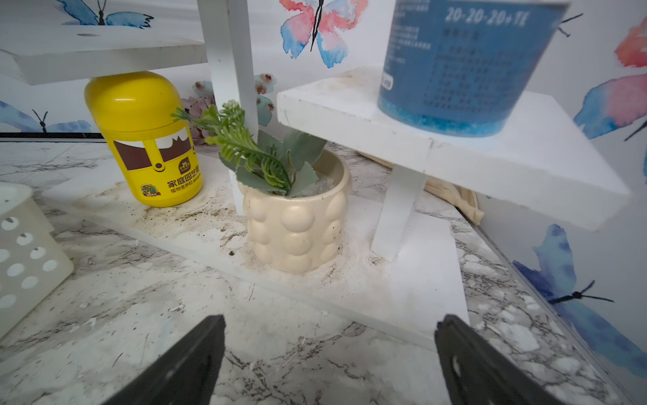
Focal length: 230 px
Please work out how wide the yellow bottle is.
63 millimetres
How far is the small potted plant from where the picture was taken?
162 millimetres
